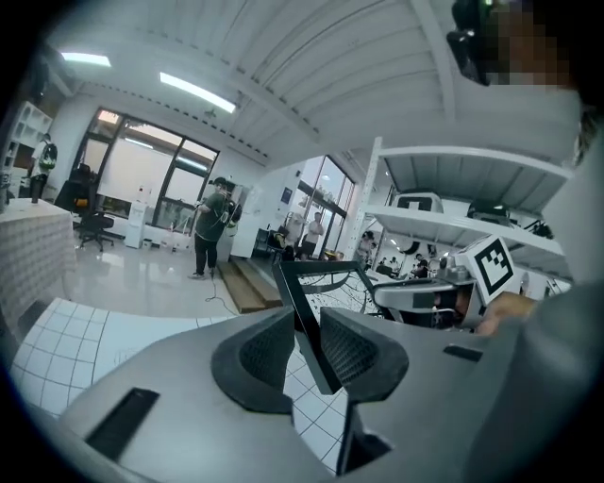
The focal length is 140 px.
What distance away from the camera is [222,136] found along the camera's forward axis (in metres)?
2.697

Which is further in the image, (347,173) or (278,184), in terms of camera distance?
(347,173)

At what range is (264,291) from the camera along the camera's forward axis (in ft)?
6.863

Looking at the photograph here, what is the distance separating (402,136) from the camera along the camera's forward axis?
1327mm

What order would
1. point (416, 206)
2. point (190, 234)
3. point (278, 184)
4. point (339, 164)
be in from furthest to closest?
point (339, 164) > point (278, 184) > point (190, 234) > point (416, 206)

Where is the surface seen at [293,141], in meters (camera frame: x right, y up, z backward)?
(-0.228, 2.008, -2.564)

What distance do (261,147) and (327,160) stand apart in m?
3.405

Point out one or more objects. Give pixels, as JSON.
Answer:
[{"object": "shiny floor", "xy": [122, 279]}, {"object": "big windows", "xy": [141, 178]}]

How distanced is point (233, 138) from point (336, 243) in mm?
5956

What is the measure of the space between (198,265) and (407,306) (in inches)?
108.22

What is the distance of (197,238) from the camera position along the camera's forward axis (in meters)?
2.038

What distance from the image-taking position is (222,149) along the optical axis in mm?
2882

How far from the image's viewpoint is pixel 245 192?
10.233 feet

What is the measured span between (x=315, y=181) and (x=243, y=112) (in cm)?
369.4

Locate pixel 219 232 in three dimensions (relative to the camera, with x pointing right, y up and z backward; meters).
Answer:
(-1.465, 0.123, -2.231)

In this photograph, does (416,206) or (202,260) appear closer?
(416,206)

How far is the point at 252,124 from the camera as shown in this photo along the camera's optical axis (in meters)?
2.262

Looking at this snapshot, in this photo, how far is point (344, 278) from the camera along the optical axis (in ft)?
0.613
